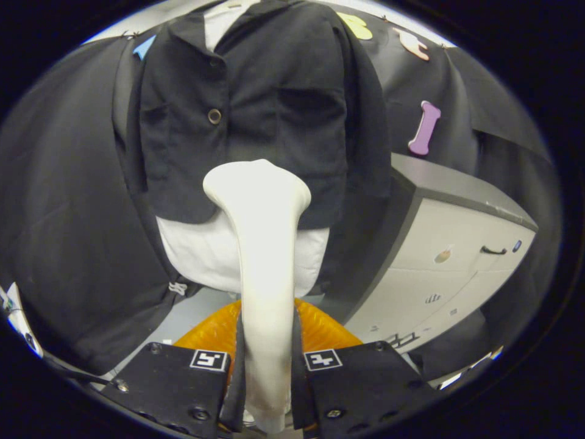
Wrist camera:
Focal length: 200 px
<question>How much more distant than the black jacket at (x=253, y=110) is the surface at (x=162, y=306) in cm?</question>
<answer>78.9</answer>
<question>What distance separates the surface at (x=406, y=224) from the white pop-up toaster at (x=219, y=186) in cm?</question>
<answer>not visible</answer>
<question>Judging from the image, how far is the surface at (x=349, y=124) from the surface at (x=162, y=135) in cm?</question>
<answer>31.4</answer>
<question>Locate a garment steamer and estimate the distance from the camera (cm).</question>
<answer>(x=263, y=256), 12.5 cm</answer>
